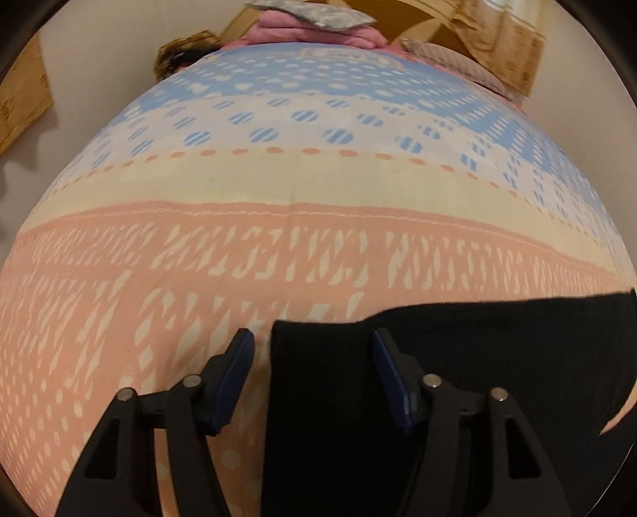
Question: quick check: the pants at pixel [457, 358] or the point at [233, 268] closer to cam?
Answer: The pants at pixel [457, 358].

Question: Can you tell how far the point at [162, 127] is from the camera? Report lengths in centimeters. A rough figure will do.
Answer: 22 centimeters.

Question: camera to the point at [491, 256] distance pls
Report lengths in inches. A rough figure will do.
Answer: 6 inches.

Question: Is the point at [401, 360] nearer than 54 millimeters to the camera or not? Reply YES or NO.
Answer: NO.

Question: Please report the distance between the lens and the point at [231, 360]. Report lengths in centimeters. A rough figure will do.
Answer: 8 centimeters.

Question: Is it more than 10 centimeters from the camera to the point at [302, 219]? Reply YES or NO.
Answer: YES.

